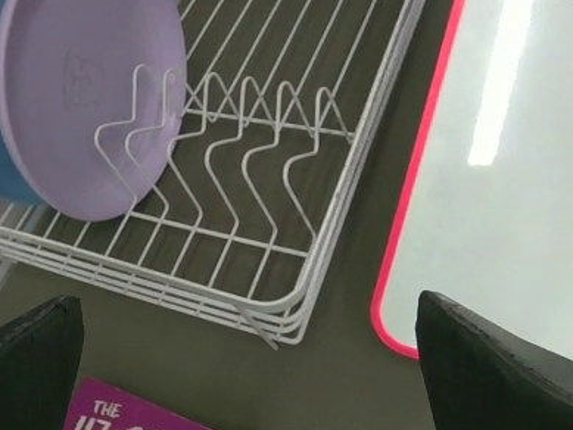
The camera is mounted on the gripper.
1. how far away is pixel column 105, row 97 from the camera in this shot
Approx. 42.5 cm
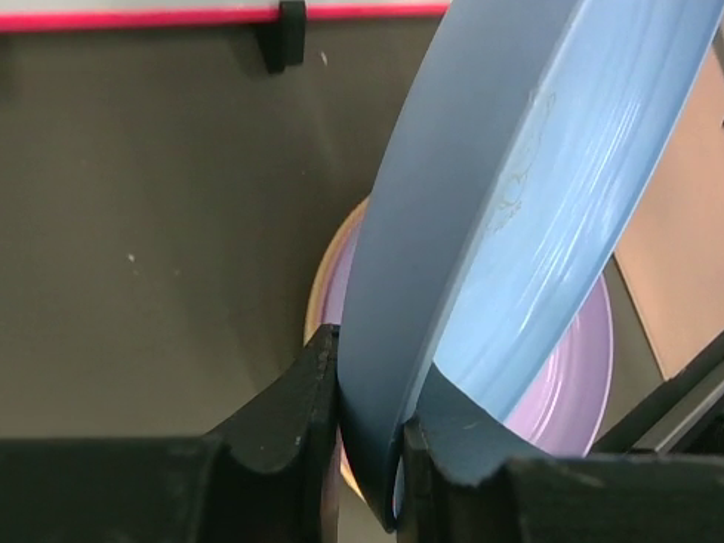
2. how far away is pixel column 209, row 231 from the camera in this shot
Approx. 27.8 cm
